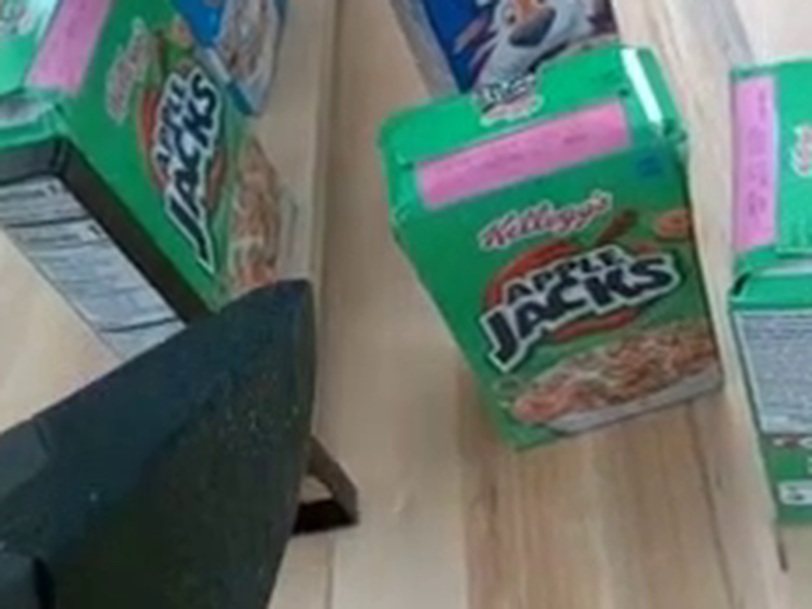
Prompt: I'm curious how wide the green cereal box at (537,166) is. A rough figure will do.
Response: Approx. 0.07 meters.

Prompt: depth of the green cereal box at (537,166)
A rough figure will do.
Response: Approx. 0.28 meters.

